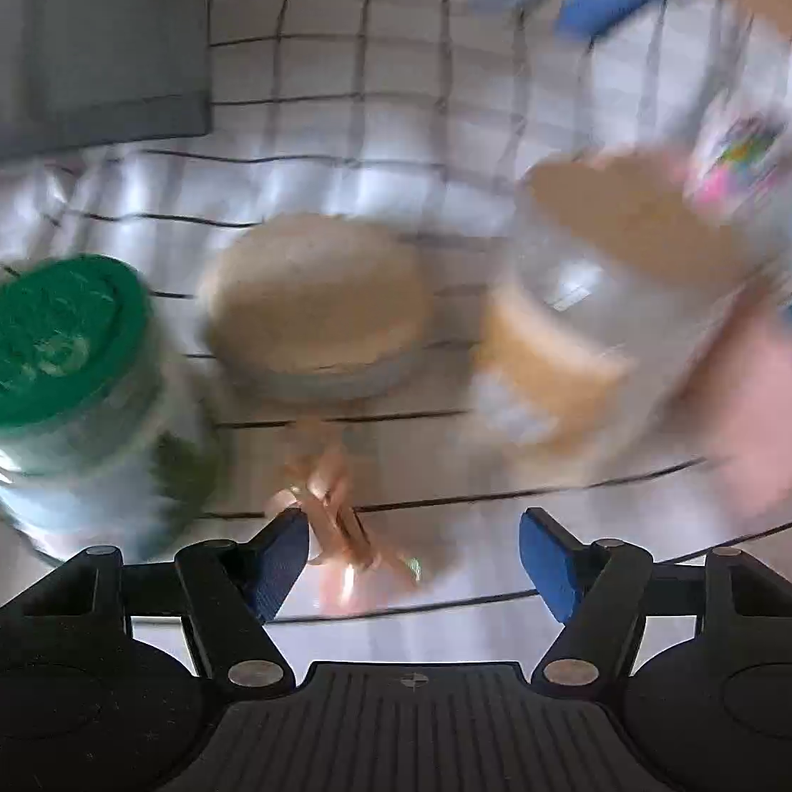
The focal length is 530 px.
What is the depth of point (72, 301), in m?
0.13
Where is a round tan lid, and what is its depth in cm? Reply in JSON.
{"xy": [314, 299], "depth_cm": 20.7}
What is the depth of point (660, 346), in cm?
15.4
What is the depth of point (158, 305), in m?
0.24
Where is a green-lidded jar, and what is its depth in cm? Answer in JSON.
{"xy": [67, 388], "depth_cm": 11.5}
